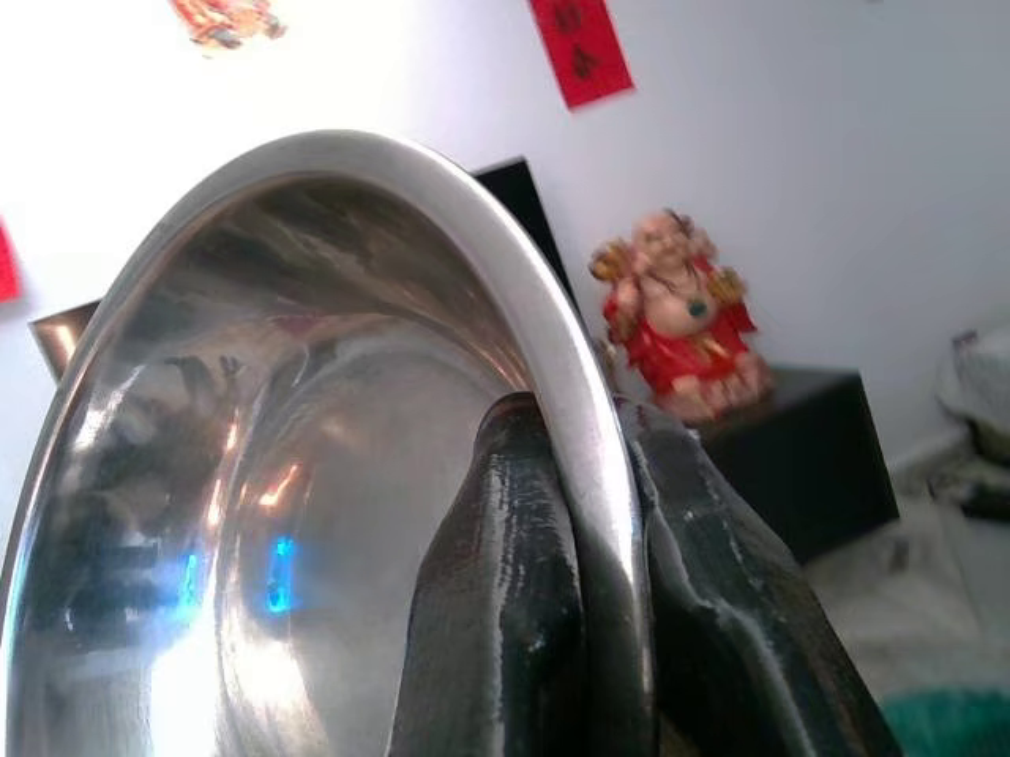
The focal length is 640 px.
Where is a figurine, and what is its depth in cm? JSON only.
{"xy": [226, 27], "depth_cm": 129.2}
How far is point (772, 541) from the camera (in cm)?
6.4
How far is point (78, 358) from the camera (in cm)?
15.2
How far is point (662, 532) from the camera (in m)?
0.063
